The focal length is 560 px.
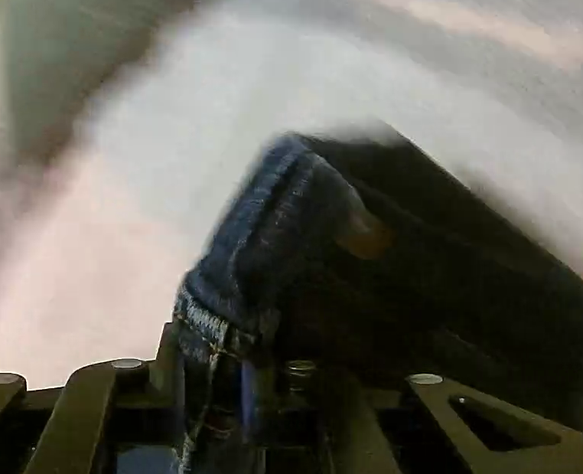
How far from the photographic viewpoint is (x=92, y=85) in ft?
1.720

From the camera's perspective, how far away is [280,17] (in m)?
0.427

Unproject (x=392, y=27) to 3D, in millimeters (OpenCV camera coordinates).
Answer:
(71, -139, 362)

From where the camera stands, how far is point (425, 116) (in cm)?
32.8

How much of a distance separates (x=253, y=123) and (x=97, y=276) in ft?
0.626

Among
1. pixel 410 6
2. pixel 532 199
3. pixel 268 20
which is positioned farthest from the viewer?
pixel 268 20

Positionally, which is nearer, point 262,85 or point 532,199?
point 532,199

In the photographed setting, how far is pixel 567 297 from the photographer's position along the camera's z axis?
249 millimetres

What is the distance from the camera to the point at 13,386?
0.082 meters

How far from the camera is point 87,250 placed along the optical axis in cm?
48.5

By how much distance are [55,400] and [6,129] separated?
0.546 meters

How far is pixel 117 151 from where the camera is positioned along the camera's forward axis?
499 mm

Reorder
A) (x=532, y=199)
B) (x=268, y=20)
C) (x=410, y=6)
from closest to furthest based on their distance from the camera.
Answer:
(x=532, y=199), (x=410, y=6), (x=268, y=20)

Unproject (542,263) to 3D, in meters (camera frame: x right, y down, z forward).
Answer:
(0.125, 0.014, 0.262)

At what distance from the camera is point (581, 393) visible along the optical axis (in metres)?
0.232

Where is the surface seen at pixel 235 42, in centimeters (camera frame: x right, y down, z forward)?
(-4.4, -16.0, 44.8)

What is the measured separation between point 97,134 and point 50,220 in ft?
0.329

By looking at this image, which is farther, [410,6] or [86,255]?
[86,255]

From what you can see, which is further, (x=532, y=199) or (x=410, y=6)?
(x=410, y=6)

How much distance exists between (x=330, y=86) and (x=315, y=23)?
61 millimetres

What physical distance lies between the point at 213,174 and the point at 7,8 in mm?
328

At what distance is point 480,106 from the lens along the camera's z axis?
308 millimetres

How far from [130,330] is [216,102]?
0.638 ft
